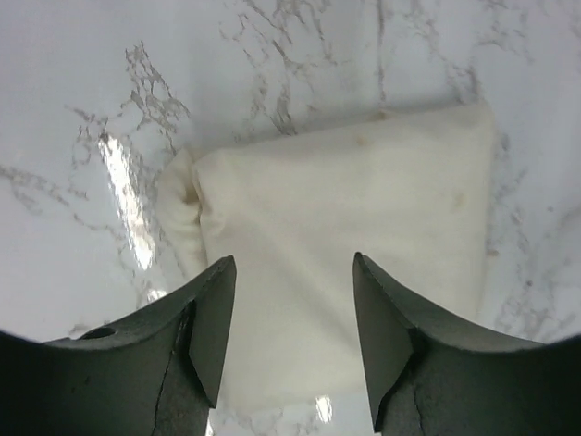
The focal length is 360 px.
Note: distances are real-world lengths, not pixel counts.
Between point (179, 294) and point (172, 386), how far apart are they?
0.030m

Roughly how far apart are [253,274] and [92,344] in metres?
0.193

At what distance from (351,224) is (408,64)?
118 millimetres

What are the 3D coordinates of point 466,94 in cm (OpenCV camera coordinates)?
(13.3, -9.3, 26.8)

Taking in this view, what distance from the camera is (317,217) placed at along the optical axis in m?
0.243

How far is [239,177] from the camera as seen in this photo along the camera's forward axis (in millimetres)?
218

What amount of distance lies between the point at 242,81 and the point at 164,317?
178 mm

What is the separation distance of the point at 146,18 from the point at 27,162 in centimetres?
10.8

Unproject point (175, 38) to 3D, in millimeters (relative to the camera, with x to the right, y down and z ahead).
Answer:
(-66, -103, 208)

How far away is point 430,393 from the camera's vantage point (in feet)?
0.210

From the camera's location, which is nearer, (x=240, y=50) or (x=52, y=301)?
(x=240, y=50)

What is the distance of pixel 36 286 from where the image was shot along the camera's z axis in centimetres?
23.8

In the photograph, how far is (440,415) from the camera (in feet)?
0.208

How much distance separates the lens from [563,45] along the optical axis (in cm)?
27.5

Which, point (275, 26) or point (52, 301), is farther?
point (52, 301)

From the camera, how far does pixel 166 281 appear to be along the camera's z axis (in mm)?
261

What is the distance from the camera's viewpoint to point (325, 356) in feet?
0.881

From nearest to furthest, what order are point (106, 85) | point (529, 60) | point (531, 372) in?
1. point (531, 372)
2. point (106, 85)
3. point (529, 60)

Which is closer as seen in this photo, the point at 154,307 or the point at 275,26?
the point at 154,307

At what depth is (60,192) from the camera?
8.73 inches

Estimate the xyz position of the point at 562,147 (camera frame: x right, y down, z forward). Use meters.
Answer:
(0.240, -0.062, 0.311)

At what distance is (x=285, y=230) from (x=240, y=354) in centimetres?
10.1

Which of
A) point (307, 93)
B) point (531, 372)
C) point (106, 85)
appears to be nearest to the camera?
point (531, 372)
